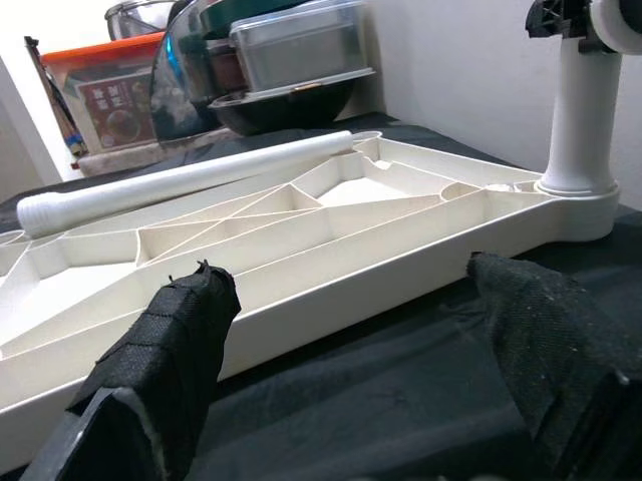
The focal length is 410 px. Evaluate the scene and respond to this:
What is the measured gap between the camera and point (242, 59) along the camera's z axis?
850 millimetres

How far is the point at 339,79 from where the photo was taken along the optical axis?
2.709 ft

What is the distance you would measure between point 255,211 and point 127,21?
57.85 inches

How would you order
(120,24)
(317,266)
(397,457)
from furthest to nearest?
1. (120,24)
2. (317,266)
3. (397,457)

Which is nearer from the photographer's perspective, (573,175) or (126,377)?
(126,377)

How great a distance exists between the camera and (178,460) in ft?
0.24

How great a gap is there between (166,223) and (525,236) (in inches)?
12.58

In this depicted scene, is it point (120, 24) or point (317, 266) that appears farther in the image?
point (120, 24)

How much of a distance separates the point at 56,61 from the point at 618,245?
1276mm

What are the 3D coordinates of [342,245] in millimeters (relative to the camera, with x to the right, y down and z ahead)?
(12, 4, 275)

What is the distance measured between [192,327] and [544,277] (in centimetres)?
7.0

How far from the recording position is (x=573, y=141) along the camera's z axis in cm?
28.1

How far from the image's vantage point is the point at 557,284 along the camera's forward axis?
7.8cm

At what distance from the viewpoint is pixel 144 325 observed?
0.240 ft

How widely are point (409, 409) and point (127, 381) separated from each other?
160 mm

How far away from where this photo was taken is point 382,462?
172 mm

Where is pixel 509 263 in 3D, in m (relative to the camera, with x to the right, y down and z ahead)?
(0.043, 0.005, 0.094)

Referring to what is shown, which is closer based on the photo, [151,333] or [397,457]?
[151,333]

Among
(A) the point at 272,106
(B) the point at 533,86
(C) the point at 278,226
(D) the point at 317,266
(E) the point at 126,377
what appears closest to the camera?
(E) the point at 126,377

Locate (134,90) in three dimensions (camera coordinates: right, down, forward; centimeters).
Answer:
(-51.1, -40.1, 109.5)

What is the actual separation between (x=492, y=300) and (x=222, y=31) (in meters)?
0.94

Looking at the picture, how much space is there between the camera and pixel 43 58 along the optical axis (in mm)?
1050

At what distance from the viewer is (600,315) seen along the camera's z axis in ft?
0.23
